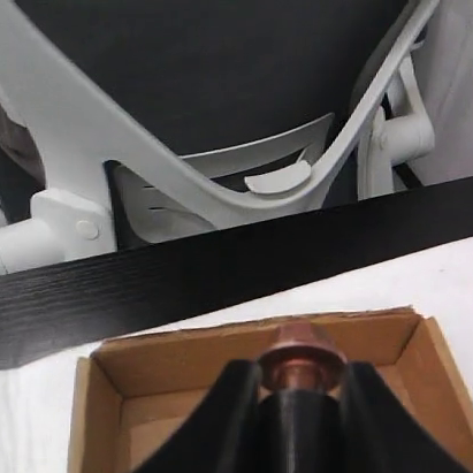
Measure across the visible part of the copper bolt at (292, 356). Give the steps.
Actual span ≈ 1.7 cm
Opposite edges: (261, 356), (344, 358)
Apparent span = sqrt((344 - 261)^2 + (358 - 356)^2) = 83 px
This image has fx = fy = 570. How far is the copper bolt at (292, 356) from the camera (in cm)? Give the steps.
Depth = focal length * actual span / apparent span = 570 * 1.7 / 83 = 11.7 cm
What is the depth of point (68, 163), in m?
0.491
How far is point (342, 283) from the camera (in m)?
0.318
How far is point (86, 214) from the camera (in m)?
0.533
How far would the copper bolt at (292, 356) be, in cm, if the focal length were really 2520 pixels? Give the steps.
Depth = focal length * actual span / apparent span = 2520 * 1.7 / 83 = 51.6 cm
